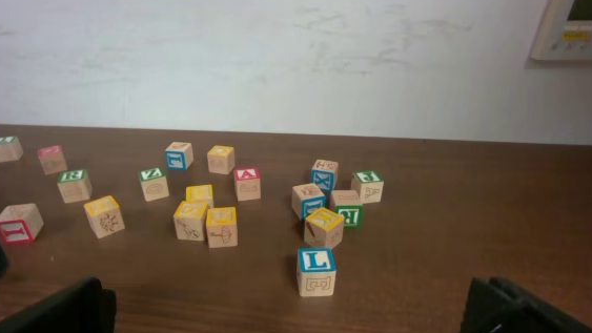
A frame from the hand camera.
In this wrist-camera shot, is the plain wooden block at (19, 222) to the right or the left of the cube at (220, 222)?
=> left
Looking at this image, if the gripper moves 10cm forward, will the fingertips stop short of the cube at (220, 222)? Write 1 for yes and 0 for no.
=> 1
